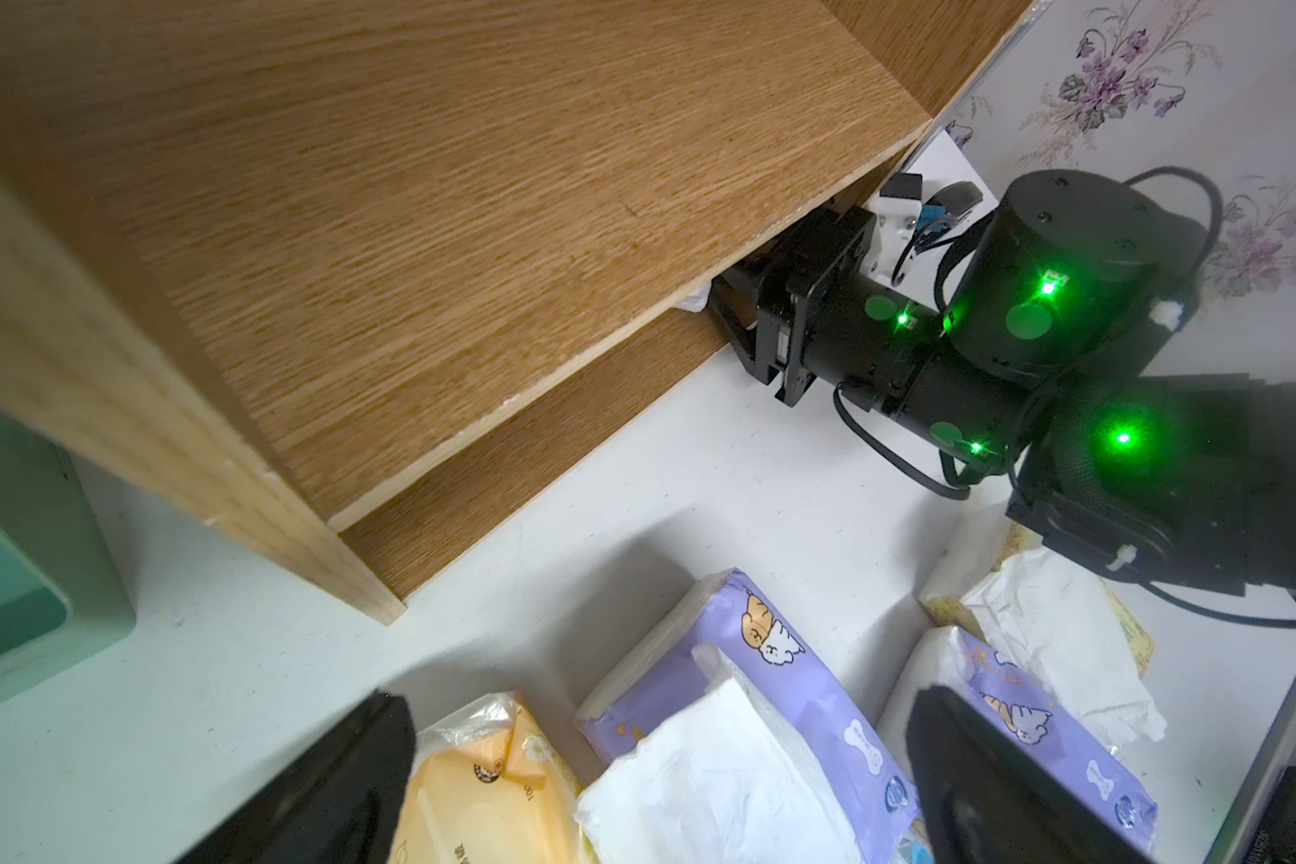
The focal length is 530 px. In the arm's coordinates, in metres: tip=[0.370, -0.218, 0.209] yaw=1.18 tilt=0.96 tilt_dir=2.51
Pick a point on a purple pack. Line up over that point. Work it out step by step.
Purple pack: at (728, 615)
Where the gripper would land: (538, 698)
Gap right in the image ≈ 0.080 m
Gap up in the image ≈ 0.033 m
Image right, in the arm's axes = (cos(yaw), sin(yaw)) = (cos(1.18), sin(1.18)) = (0.381, 0.925)
Image up, in the arm's axes = (-sin(yaw), cos(yaw)) = (-0.925, 0.381)
Move = gap right × image right + gap up × image up = 0.080 × (0.381, 0.925) + 0.033 × (-0.925, 0.381) = (0.000, 0.087) m
Goal = tip + move = (0.370, -0.218) + (0.000, 0.087) = (0.370, -0.131) m
Distance to move = √(0.000² + 0.087²) = 0.087 m
Lined up already (within 0.02 m)? 0.087 ≥ 0.02, so no
